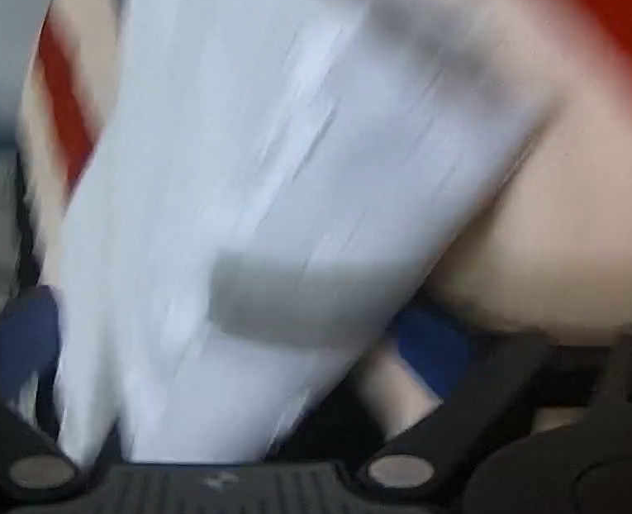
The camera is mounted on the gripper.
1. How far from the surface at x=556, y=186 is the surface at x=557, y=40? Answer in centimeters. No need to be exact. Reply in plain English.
The surface at x=557, y=40 and the surface at x=556, y=186 are 3 centimeters apart.
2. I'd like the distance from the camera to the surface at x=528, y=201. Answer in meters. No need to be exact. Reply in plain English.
From where the picture was taken, the surface at x=528, y=201 is about 0.13 meters away.
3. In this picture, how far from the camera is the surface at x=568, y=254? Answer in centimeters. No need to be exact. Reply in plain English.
The camera sees the surface at x=568, y=254 at a depth of 12 centimeters.
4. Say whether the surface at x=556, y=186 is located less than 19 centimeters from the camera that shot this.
yes
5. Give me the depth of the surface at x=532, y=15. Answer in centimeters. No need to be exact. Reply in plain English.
Measured from the camera, the surface at x=532, y=15 is 12 centimeters away.
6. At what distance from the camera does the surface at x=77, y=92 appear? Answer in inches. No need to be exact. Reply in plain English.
From the lens, the surface at x=77, y=92 is about 20 inches away.
